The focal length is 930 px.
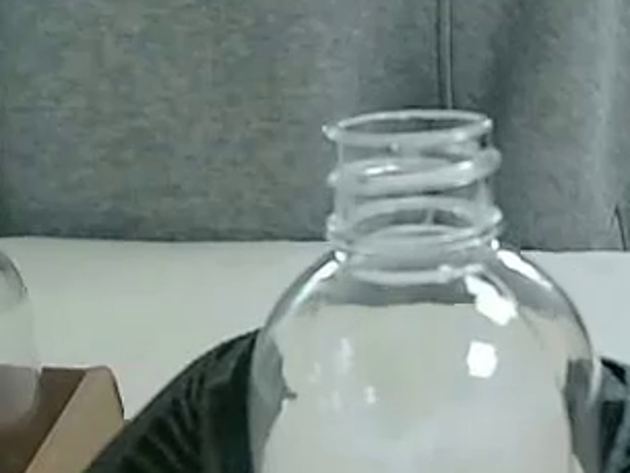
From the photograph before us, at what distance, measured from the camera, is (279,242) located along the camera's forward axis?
53.5 centimetres

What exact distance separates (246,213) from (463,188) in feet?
1.369

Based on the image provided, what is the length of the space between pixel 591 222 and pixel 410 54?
0.476 ft

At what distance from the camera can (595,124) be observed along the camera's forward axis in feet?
1.660

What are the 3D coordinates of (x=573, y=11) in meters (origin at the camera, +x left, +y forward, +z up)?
(-0.137, 0.482, 0.120)

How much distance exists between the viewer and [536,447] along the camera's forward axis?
0.367 feet

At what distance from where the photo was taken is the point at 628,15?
0.491m

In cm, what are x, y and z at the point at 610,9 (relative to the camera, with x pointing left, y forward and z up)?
(-15.8, 48.3, 12.2)

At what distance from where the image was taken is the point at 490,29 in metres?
0.489

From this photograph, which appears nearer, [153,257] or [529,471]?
[529,471]

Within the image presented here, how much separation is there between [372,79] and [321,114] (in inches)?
1.32

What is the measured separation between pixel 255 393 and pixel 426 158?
0.125ft

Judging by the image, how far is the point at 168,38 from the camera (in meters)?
0.490

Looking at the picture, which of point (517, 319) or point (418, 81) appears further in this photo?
point (418, 81)

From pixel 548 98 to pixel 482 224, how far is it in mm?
406

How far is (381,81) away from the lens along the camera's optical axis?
50.1cm

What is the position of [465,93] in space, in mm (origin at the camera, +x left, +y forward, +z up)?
(-83, 509, 79)

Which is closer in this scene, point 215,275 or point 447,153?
point 447,153

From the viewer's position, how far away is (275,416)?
0.119m

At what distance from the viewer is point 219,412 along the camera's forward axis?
0.395 feet

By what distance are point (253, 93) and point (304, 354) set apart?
393 millimetres
